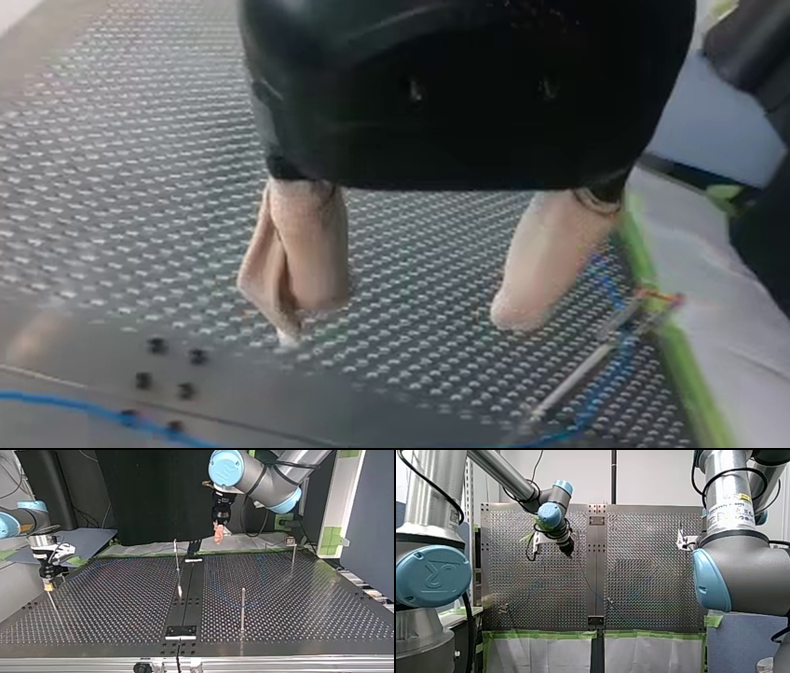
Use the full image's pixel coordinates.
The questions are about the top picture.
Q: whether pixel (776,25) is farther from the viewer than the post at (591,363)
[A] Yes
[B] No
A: A
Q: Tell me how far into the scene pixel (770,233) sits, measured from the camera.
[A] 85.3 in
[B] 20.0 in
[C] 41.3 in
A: C
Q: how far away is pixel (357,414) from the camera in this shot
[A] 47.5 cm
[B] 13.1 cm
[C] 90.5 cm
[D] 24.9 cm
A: A
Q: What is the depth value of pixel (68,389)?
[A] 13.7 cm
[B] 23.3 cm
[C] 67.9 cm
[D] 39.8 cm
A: D
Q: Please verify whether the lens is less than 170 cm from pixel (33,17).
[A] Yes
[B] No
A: A
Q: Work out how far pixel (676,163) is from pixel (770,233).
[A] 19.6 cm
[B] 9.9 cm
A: A
